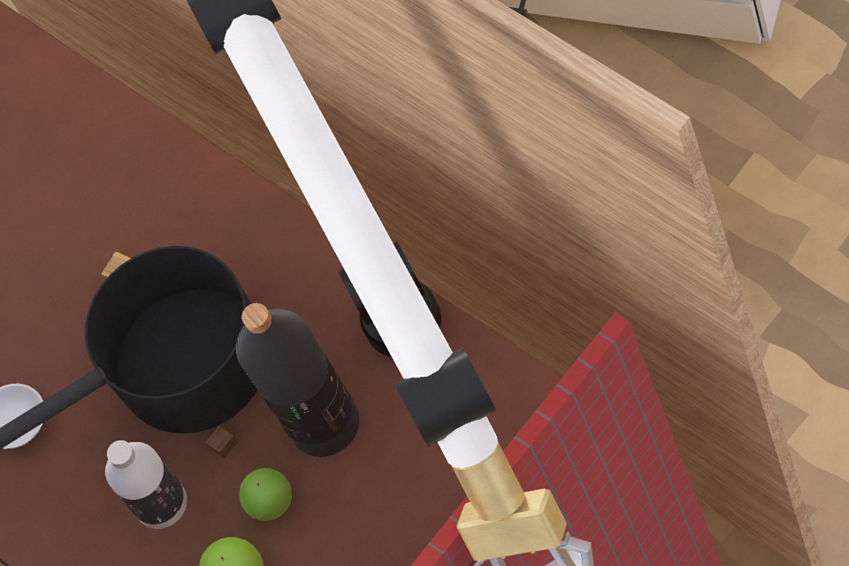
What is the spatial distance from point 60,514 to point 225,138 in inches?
39.39

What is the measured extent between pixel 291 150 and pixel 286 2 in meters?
0.620

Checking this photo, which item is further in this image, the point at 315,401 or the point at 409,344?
the point at 315,401

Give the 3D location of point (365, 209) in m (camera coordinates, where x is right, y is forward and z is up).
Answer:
(-0.060, 3.083, 0.075)

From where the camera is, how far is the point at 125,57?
14.843ft

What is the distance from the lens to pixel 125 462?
3.485 metres

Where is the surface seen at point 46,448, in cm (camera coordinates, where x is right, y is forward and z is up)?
(-46.1, 369.8, -20.2)

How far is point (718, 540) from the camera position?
170.77 inches

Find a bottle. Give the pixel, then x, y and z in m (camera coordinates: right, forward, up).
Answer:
(145, 484), at (-0.324, 3.516, -0.233)

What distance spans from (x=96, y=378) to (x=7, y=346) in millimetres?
224

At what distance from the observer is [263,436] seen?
143.33 inches

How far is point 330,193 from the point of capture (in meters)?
3.080

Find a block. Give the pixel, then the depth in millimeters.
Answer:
(221, 441), 3628 millimeters

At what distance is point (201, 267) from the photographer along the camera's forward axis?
3.682 metres

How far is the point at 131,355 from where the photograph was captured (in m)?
3.723

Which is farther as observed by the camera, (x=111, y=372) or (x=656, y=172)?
(x=111, y=372)

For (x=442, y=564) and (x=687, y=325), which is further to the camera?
(x=687, y=325)

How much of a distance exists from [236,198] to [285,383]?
0.438m

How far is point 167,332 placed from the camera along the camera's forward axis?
372.6 centimetres
